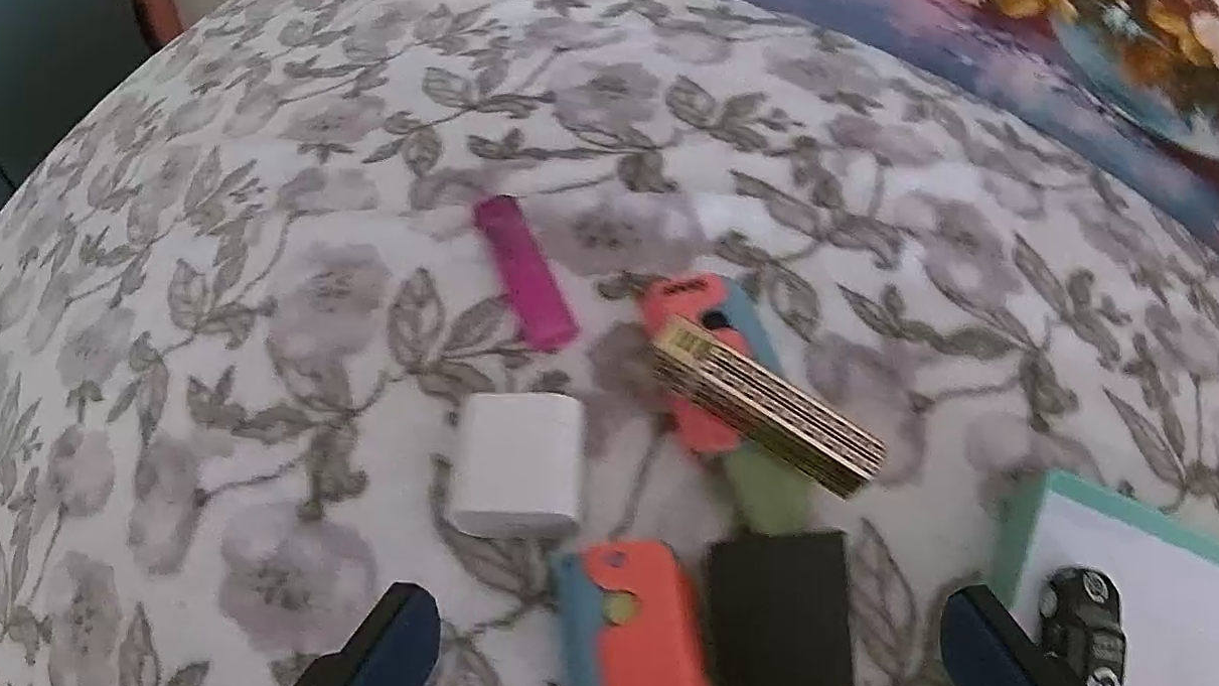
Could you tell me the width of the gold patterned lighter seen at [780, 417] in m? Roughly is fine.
0.02m
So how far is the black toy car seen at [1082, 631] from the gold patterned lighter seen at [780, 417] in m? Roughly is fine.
0.13m
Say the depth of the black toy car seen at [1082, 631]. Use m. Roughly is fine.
0.17m
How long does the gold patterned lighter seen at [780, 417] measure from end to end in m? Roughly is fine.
0.08m
